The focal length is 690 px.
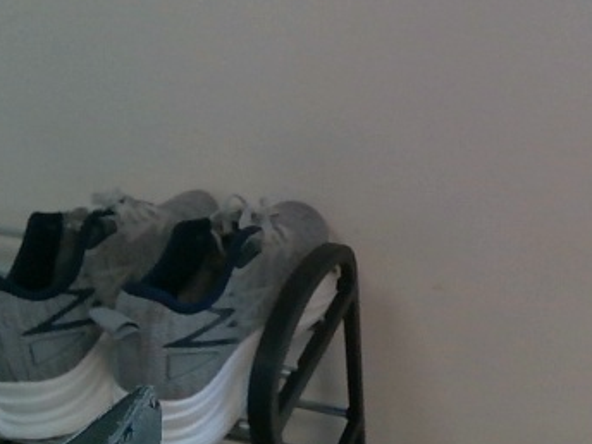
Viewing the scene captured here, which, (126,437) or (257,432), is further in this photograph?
(257,432)

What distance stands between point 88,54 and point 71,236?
0.523 ft

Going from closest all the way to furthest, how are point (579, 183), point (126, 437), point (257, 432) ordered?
point (126, 437)
point (257, 432)
point (579, 183)

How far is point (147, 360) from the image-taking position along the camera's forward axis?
453 millimetres

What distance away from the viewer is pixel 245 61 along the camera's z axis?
0.54 metres

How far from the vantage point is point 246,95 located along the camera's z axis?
1.805 feet

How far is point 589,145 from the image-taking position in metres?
0.47

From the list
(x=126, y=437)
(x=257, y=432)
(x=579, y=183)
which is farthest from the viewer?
(x=579, y=183)

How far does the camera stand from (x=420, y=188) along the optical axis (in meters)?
0.54

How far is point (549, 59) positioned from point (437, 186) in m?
0.13

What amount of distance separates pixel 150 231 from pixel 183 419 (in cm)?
14.9

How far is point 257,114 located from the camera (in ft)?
1.82

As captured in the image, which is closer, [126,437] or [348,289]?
[126,437]

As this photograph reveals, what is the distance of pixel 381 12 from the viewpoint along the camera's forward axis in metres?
0.48

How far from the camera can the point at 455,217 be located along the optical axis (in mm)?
537

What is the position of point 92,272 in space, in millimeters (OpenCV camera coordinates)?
(-139, 36, 496)

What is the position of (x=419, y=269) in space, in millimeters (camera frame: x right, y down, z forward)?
(104, 40, 571)

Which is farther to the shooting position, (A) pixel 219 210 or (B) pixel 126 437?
(A) pixel 219 210

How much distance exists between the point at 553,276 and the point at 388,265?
13.8 centimetres

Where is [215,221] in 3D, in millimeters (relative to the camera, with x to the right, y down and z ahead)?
(-59, 0, 532)

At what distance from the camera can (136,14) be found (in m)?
0.55

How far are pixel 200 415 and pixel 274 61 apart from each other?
10.34 inches

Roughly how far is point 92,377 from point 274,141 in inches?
8.77
